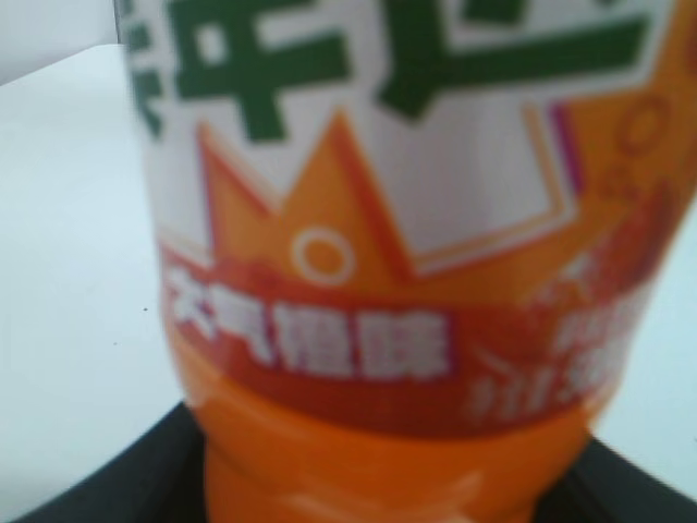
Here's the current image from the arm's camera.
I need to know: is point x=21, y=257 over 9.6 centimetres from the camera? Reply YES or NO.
YES

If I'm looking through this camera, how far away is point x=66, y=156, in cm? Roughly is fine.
31 centimetres

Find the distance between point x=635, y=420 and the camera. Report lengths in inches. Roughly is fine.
7 inches

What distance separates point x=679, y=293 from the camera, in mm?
254 millimetres

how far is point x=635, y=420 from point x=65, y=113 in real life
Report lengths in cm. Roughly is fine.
37 centimetres

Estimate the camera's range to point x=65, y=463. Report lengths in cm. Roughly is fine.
15 centimetres

